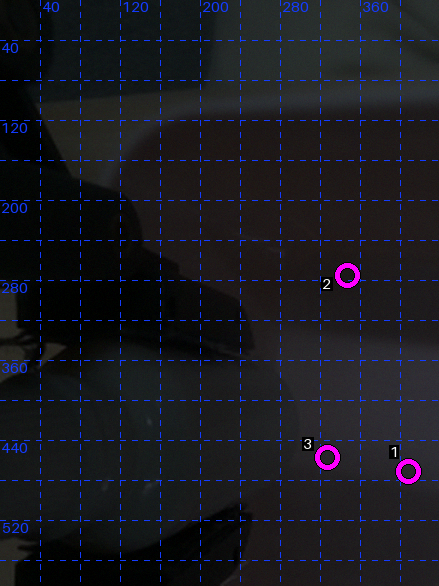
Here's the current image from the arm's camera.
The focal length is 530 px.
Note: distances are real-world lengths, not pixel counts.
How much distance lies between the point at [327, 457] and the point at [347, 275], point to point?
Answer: 3.0 in
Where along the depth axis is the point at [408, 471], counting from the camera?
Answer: 8.0 in
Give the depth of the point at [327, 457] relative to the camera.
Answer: 8.6 in
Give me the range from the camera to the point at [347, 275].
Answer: 8.9 in
